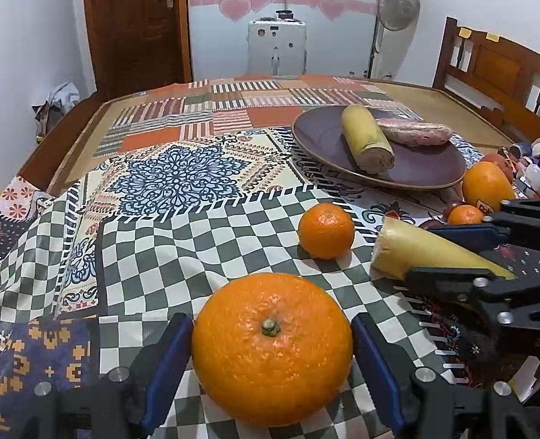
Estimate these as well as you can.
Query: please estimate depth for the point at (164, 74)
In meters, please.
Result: About 2.280 m
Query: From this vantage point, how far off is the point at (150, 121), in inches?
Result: About 33.5 in
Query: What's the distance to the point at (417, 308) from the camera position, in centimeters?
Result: About 15.3 cm
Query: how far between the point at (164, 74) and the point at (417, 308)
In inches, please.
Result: About 108.9 in
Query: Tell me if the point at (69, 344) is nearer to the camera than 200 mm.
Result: Yes
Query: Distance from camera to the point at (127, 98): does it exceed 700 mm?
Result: Yes
